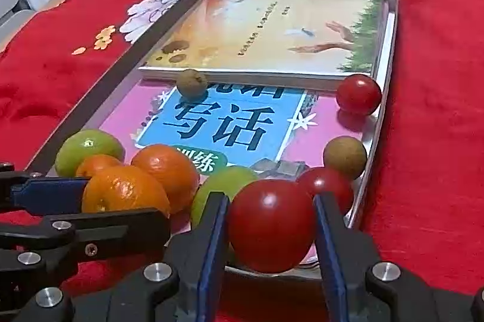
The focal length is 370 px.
Is the cherry tomato at 358,95 found to the left or right of the red tomato at 272,221 in this wrist-cam image?
A) right B) left

A)

in the photo, does the red tomato at 272,221 have to go down or up to get to the cherry tomato at 358,95?
A) up B) down

A)

What depth direction, closer to the camera or farther from it, takes the cherry tomato at 358,95 to the red tomato at 272,221?
A) farther B) closer

B)

